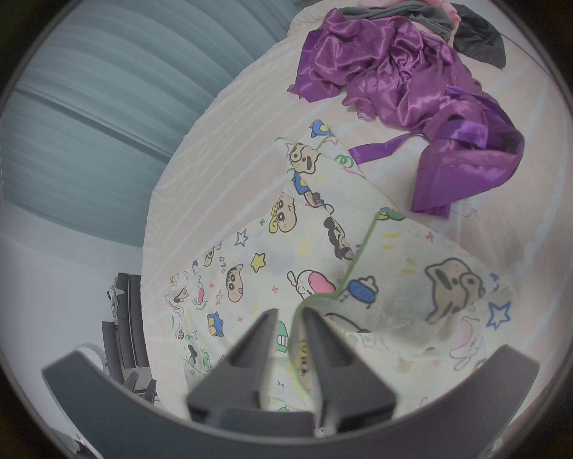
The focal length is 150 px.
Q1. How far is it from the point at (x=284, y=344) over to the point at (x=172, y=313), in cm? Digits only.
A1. 35

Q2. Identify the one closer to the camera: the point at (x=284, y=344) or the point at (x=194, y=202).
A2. point at (x=284, y=344)

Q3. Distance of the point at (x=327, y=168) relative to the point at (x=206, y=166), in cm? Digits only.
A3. 37

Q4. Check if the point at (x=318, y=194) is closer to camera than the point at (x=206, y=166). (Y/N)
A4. Y

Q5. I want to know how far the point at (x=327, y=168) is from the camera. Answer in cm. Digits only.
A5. 14

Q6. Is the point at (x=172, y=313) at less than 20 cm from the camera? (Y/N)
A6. N

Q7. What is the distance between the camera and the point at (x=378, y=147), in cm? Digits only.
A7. 13

